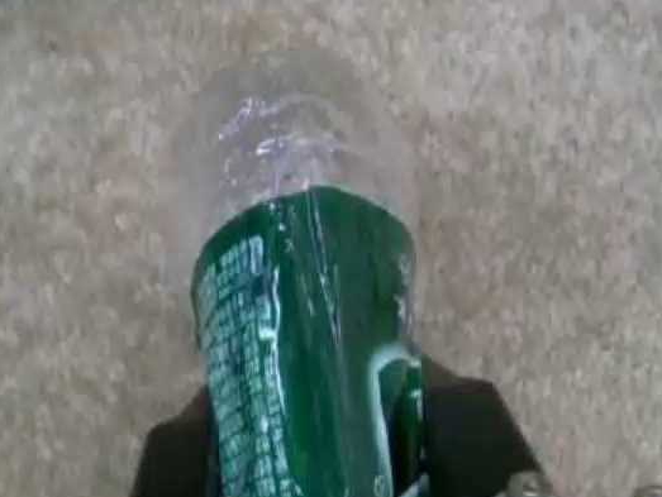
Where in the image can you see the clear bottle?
(313, 406)

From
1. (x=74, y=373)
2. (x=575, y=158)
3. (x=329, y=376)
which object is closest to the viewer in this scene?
(x=329, y=376)

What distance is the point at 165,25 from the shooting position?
19.2 centimetres

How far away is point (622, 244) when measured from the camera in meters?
0.17

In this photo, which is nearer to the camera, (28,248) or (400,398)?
(400,398)

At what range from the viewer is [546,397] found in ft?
0.51

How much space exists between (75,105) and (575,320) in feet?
0.47

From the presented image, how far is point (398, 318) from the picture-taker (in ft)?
0.34

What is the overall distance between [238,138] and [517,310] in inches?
3.34

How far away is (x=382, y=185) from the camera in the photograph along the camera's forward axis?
0.376ft

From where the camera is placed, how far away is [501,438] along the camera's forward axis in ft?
0.32

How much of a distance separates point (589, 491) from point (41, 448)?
126 millimetres

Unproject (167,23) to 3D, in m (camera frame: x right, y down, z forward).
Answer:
(-0.051, -0.052, 0.192)

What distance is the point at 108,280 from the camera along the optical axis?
15.5 centimetres

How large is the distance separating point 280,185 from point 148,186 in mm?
73

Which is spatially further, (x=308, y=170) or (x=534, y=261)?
(x=534, y=261)

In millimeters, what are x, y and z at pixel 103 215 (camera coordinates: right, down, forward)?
(-61, -7, 163)

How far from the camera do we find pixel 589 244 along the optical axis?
0.570ft
